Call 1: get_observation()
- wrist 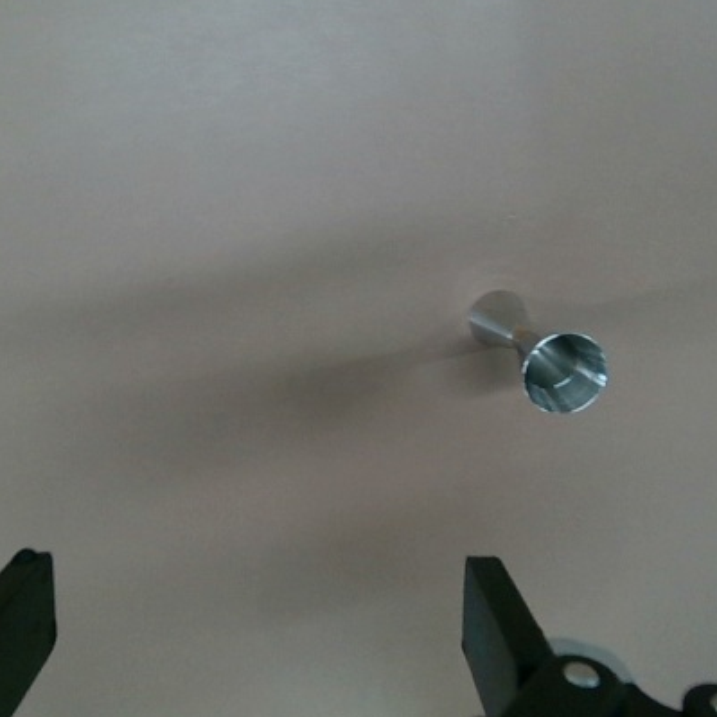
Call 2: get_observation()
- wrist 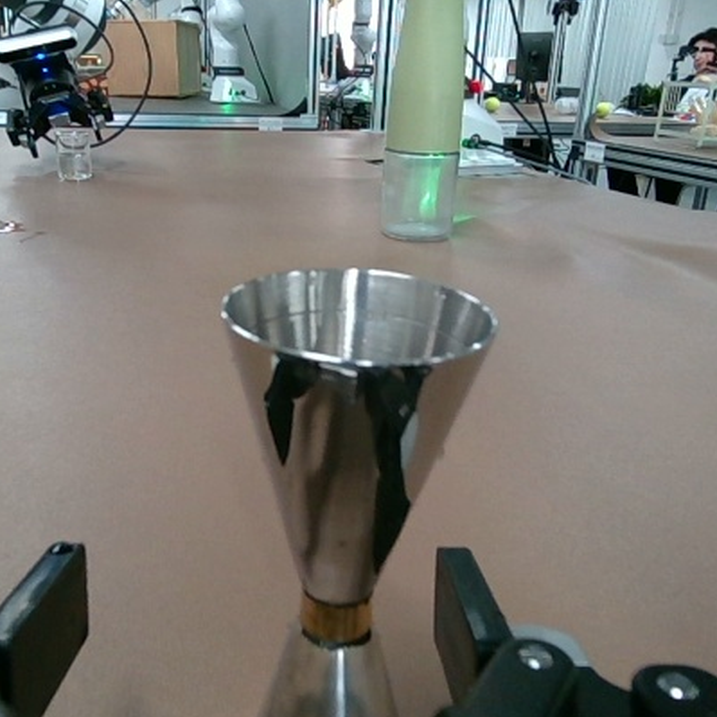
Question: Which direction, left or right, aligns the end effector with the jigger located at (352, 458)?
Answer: Right

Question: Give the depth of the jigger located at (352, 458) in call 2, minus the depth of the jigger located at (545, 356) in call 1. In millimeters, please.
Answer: -286 millimetres

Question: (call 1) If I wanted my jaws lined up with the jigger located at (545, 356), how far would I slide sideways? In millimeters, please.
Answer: Right by 145 millimetres

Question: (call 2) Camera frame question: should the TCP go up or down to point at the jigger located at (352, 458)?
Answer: Up

